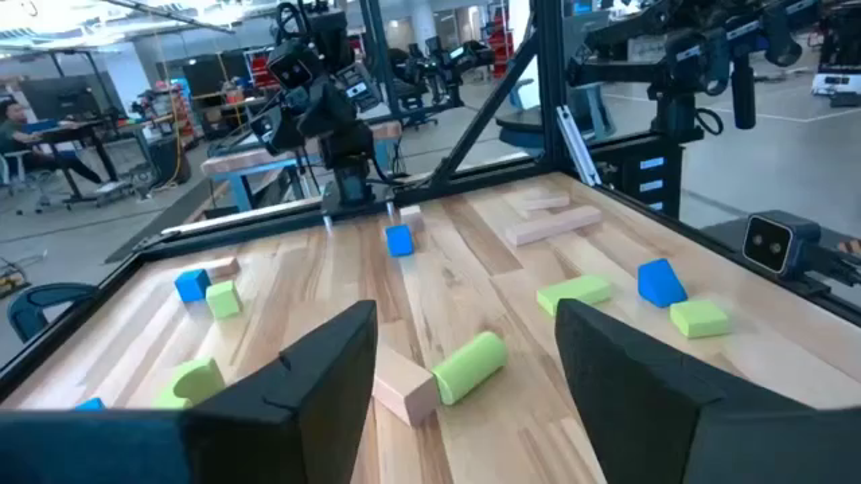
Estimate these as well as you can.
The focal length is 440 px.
1. If this photo were printed on thin paper and viewed through the back against a light, would the blue cube seen at (x=193, y=283) appear to the right or left of the green cylinder seen at (x=476, y=360)?
Right
2. If this image were a map with north pointing down, which of the blue cube seen at (x=193, y=283) or the green cylinder seen at (x=476, y=360) would lie further north?
The green cylinder
3. From the camera's view, to catch the blue cube seen at (x=193, y=283) before it topples sideways into the green cylinder seen at (x=476, y=360), put the support on its right or left side?
Right
